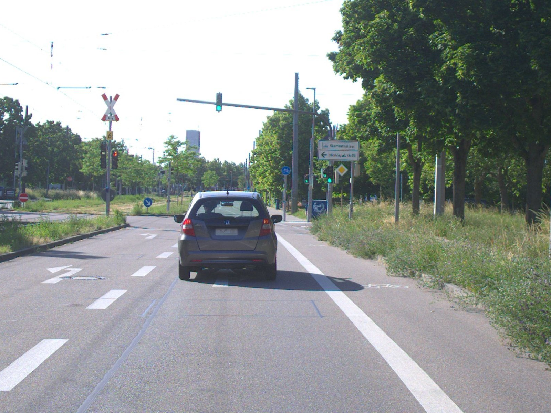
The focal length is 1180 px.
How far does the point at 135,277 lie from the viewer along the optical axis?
2047 centimetres

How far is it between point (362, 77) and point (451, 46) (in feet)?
46.7

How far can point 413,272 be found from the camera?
21.3m

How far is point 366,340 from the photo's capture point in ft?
39.8

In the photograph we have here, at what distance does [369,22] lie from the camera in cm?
3623

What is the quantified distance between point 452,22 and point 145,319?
27.4 m

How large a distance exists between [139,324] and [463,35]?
21.0 meters

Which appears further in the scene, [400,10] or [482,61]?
[400,10]

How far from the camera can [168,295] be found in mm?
16973

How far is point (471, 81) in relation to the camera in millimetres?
31831

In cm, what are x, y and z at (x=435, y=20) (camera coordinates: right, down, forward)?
(463, -534, 3420)

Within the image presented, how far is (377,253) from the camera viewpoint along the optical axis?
2766 centimetres

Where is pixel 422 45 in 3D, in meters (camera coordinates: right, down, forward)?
(4.75, -5.19, 38.30)

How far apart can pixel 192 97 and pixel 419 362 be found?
43019 mm

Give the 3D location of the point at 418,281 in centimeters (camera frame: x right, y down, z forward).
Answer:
(248, 128, 2049)

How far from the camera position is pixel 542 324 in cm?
1073

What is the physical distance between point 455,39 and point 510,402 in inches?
964

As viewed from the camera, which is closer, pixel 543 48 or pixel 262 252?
pixel 262 252

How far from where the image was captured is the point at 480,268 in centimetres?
1550

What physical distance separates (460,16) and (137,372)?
2498 centimetres

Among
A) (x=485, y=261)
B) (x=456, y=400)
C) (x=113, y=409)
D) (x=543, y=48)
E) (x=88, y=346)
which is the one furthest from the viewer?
(x=543, y=48)

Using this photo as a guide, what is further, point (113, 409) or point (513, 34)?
point (513, 34)

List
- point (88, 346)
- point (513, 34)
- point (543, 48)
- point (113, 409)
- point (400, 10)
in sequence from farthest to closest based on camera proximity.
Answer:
point (400, 10) → point (513, 34) → point (543, 48) → point (88, 346) → point (113, 409)
